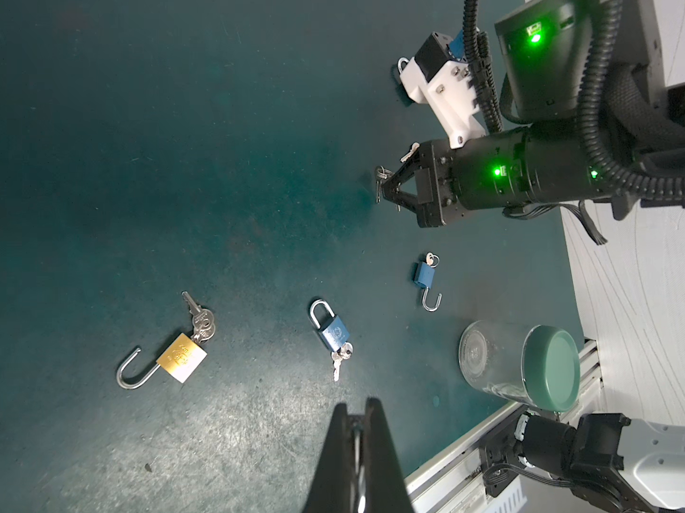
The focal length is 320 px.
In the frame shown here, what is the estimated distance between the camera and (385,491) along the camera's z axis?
0.223 ft

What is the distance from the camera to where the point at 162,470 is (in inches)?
9.51

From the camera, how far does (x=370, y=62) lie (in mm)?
377

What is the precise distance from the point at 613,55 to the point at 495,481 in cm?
46.2

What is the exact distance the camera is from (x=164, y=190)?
25.2cm

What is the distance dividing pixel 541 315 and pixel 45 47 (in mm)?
670

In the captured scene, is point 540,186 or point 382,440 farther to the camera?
point 540,186

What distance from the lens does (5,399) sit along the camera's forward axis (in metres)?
0.202

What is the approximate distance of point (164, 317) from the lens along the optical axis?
0.248 meters

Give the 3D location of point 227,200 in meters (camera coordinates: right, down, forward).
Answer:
(-0.099, -0.046, 0.277)

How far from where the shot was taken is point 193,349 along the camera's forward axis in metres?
0.247

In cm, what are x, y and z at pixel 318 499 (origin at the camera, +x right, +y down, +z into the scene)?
(-0.5, 4.6, 6.8)

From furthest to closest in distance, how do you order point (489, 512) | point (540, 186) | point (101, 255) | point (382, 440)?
point (489, 512), point (101, 255), point (540, 186), point (382, 440)

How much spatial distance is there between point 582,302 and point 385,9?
2.102 ft

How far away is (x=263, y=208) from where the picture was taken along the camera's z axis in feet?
0.966

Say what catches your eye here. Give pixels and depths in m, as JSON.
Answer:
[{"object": "shut blue padlock", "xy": [331, 333], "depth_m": 0.312}, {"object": "brass padlock", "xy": [180, 358], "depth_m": 0.243}]

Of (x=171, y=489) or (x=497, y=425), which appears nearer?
(x=171, y=489)

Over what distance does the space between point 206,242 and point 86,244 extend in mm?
76
